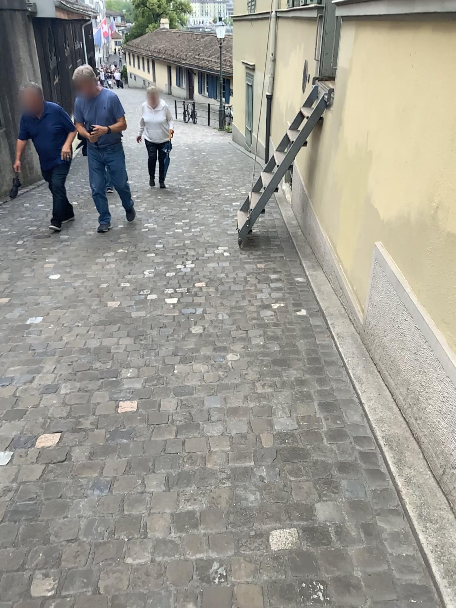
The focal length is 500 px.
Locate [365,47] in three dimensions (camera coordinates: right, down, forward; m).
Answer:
(0.84, -1.51, 3.04)

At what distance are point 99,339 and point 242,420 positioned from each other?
4.03ft

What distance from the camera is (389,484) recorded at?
1.89 meters

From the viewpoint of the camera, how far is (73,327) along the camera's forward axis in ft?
10.9

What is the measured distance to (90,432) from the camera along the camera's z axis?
7.44 ft

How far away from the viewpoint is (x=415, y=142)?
2.14 meters

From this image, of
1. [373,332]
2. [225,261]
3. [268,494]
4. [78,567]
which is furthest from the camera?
[225,261]

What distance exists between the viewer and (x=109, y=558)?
5.36 ft

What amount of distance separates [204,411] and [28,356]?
1.22 m

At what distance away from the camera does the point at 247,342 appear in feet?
10.1

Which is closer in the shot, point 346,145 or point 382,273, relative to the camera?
point 382,273

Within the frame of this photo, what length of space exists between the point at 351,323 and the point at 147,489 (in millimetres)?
1697

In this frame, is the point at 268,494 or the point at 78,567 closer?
the point at 78,567

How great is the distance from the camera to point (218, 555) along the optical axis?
163cm

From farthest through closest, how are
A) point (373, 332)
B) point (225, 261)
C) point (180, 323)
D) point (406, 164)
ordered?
1. point (225, 261)
2. point (180, 323)
3. point (373, 332)
4. point (406, 164)

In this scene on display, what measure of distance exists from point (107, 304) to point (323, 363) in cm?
170

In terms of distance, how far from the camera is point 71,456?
83.2 inches

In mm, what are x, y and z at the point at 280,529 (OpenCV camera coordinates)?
(182, 793, 1721)

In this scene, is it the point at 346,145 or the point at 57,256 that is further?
the point at 57,256

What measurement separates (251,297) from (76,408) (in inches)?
66.8

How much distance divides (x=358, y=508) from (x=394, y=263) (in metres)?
1.09

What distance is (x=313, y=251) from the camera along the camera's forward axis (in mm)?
4551

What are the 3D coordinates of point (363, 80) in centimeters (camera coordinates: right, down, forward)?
(84, -134, 311)
